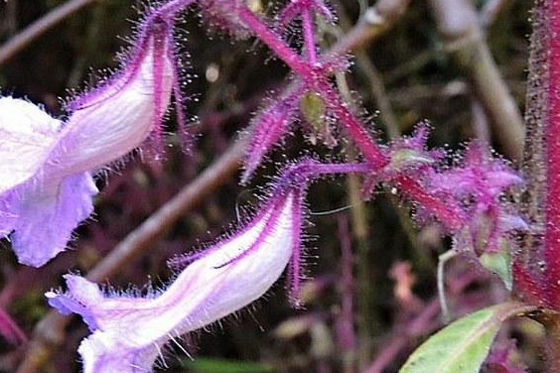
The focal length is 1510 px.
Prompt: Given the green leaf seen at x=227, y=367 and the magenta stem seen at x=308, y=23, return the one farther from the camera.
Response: My answer is the green leaf.

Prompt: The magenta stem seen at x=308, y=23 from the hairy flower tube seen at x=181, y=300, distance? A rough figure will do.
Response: Best guess: 0.03 m.

